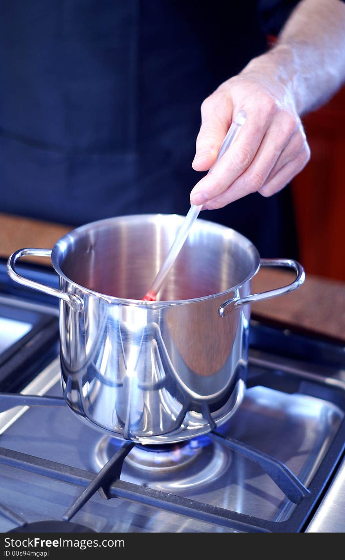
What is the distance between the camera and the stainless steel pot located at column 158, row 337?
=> 0.839 m
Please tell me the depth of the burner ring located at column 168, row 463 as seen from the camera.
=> 0.958 m
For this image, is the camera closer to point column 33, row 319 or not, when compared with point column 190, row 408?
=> No
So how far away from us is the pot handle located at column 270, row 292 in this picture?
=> 0.897 m
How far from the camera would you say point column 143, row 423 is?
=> 0.878 m
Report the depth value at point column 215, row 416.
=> 0.914 m
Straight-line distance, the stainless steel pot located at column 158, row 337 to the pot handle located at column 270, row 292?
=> 0.125 m
